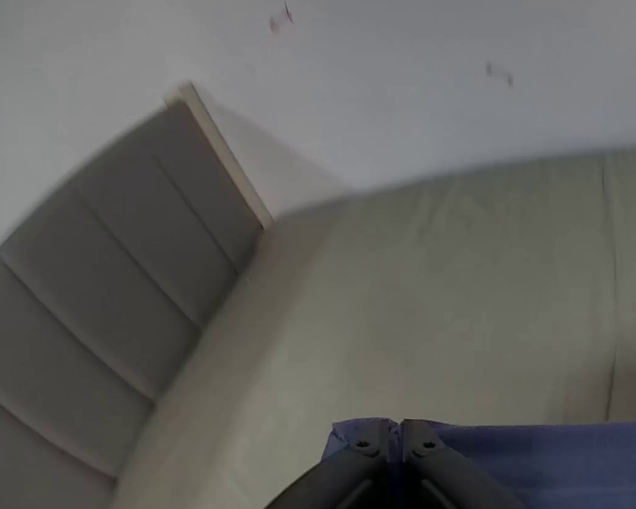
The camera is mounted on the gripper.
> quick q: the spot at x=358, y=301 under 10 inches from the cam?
No
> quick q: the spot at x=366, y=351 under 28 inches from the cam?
Yes
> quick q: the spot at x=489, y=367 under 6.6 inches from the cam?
No
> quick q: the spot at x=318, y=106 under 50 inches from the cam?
Yes
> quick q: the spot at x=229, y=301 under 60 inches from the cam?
Yes
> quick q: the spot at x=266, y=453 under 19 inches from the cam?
Yes
